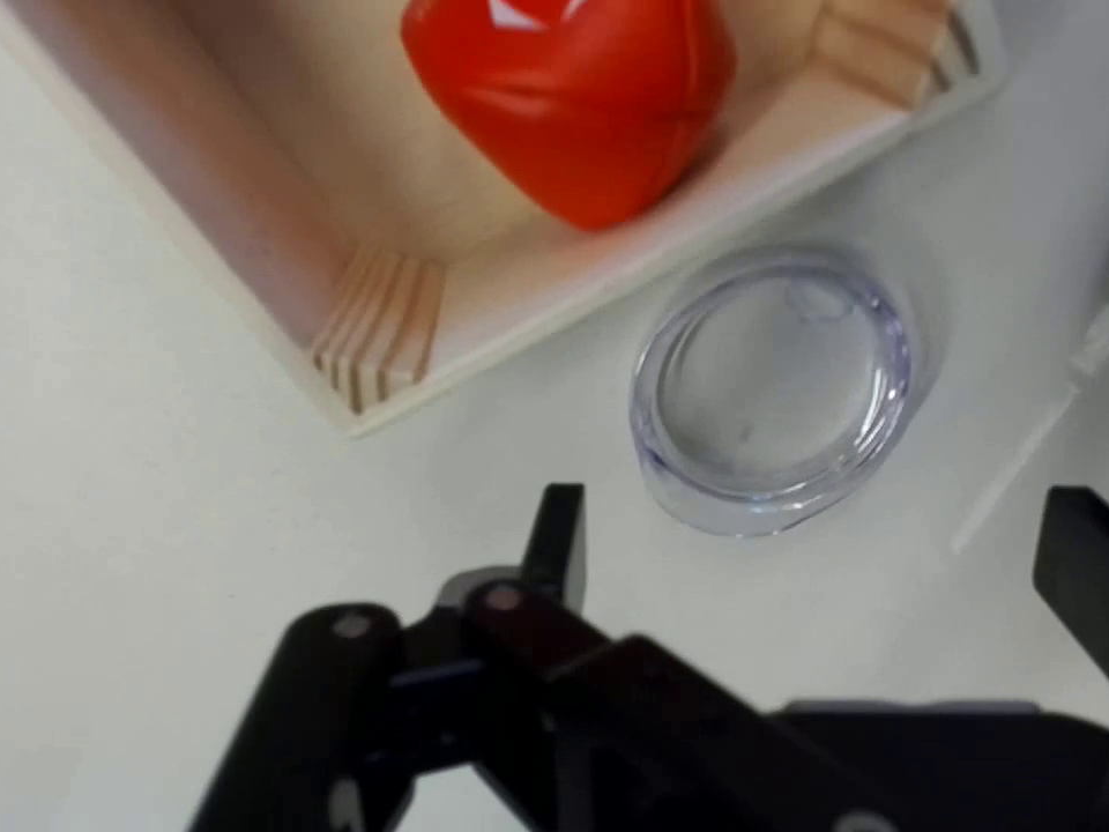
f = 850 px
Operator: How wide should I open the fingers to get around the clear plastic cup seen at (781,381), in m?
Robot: Approx. 0.083 metres.
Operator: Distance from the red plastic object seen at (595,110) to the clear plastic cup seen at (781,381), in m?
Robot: Approx. 0.114 metres.
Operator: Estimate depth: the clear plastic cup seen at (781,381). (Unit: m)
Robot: Approx. 0.237 metres.
